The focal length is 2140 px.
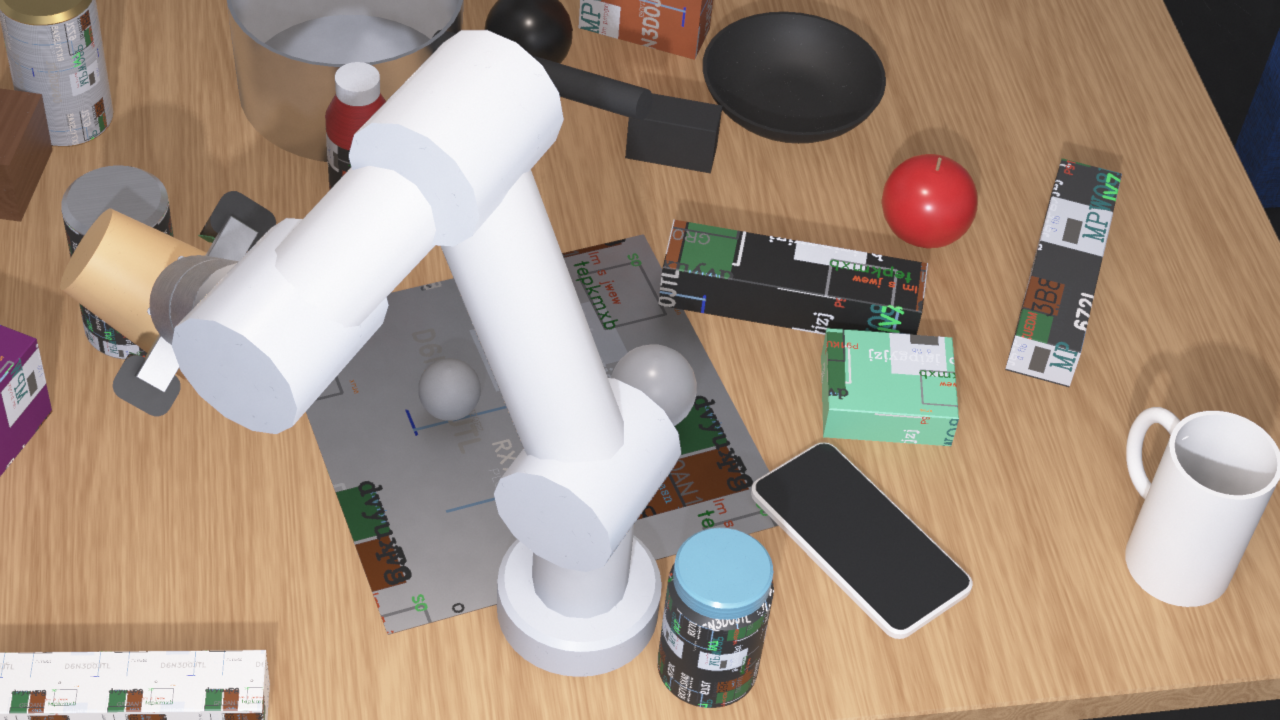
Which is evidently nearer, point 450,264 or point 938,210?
point 450,264

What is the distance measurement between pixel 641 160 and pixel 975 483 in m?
0.36

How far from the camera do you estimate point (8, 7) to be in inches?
57.59

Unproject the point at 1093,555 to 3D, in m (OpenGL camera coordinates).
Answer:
(0.290, -0.125, -1.372)

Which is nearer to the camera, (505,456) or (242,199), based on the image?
(242,199)

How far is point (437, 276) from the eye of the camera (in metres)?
1.49

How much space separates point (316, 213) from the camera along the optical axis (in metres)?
1.07

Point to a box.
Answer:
[676, 134]

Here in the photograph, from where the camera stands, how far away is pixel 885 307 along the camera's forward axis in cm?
144.8

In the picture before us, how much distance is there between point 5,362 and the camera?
132.0 centimetres

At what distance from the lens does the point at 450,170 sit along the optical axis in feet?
3.37

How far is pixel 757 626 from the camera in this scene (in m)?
1.22

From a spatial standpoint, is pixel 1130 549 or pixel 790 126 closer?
pixel 1130 549

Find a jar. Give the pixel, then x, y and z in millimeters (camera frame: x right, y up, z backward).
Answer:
(715, 617), at (42, -145, -1204)

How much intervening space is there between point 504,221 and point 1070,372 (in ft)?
1.73

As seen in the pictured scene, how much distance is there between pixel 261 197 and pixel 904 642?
0.56m

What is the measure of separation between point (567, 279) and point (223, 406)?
0.19 meters

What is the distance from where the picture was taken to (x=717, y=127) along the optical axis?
5.092 feet

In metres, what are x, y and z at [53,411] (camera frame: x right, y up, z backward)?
(-0.380, -0.033, -1.391)
